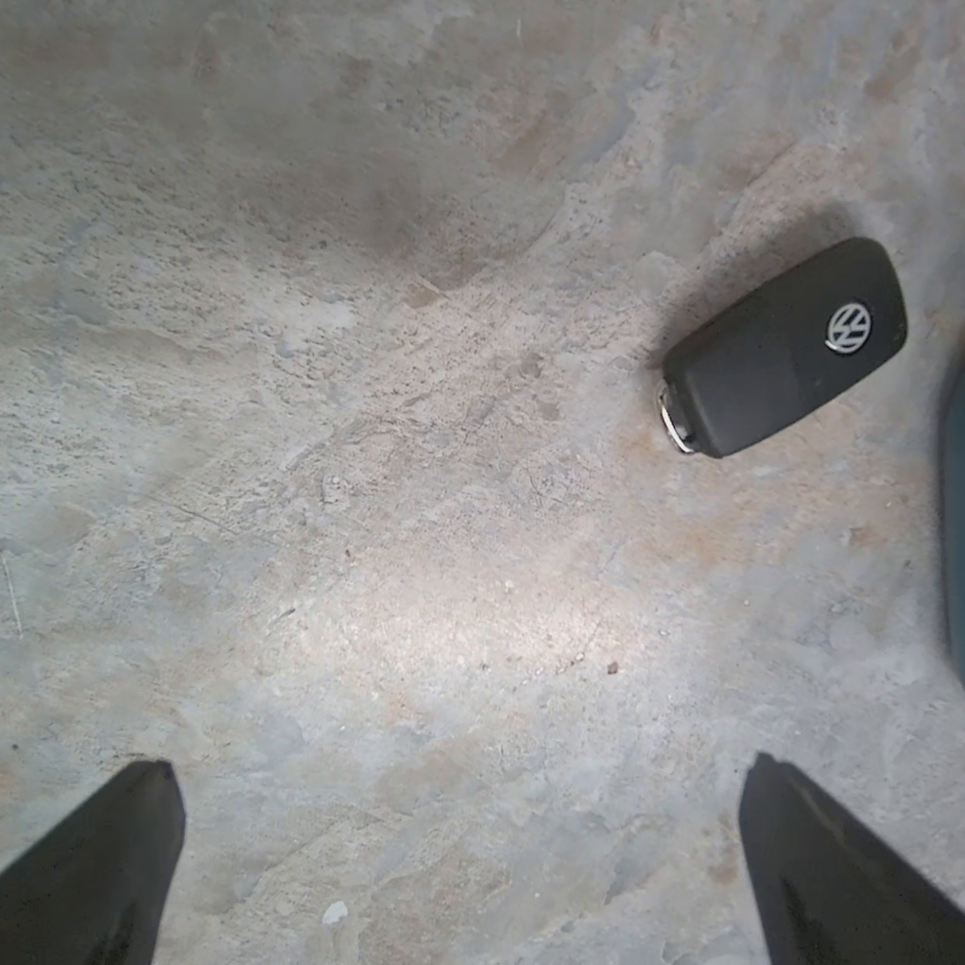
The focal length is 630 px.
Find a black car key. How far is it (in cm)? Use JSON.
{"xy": [814, 329], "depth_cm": 16.0}
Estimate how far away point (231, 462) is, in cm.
16.3
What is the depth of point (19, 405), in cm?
15.3
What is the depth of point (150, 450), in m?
0.160
